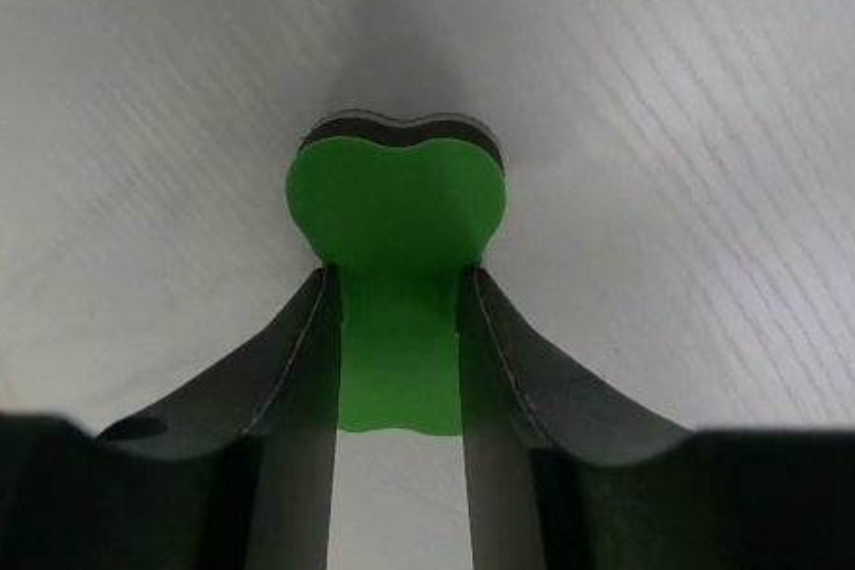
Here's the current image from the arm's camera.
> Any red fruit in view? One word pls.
No
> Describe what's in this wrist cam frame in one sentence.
A dark two-fingered gripper is holding a green object with rounded, lobed ends and a dark layer underneath, over a pale surface with faint grain lines.
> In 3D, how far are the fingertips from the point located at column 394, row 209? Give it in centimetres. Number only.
1.7
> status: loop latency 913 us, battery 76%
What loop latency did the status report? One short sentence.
The loop latency was 913 us.
